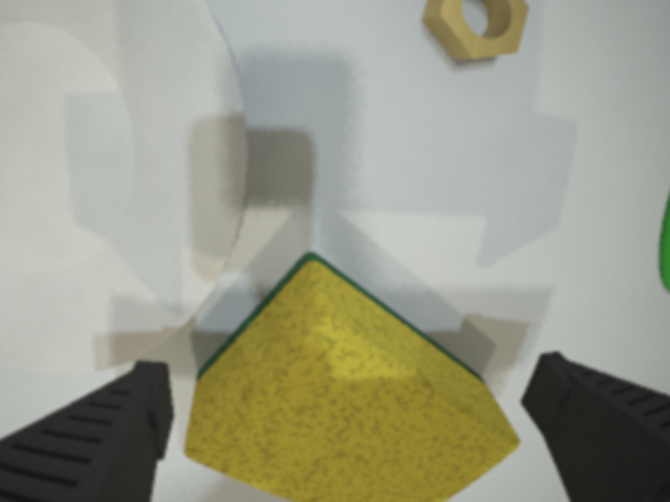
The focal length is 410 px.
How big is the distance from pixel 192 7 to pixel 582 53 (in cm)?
12.6

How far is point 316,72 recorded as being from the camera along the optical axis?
0.11m

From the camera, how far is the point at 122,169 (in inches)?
4.07

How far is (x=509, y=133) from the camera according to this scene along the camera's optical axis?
0.12 m

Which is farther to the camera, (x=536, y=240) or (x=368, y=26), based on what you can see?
(x=536, y=240)

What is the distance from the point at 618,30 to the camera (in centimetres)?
11.5

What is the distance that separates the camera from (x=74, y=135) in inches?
3.80

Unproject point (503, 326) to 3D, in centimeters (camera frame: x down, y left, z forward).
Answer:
(3.0, -6.8, 15.5)

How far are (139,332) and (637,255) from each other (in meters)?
0.20

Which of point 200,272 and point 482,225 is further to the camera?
point 482,225

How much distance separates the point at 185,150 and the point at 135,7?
0.129ft

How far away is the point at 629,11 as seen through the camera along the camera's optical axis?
11.2cm

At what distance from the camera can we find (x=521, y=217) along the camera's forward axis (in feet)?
0.45

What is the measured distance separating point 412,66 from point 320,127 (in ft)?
0.11

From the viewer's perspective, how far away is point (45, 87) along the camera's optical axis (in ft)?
0.29

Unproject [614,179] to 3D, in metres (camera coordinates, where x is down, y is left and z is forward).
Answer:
(-0.026, -0.112, 0.138)
